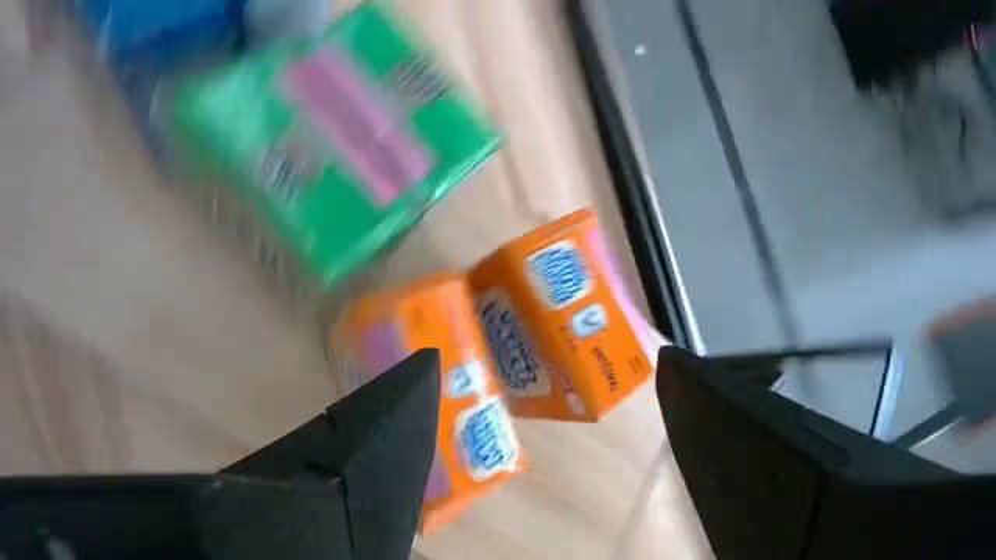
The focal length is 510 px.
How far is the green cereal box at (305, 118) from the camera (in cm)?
15.3
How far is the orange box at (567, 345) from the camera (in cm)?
18.5
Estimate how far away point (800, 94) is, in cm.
209.5
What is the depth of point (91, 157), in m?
0.23
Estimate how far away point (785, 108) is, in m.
2.03
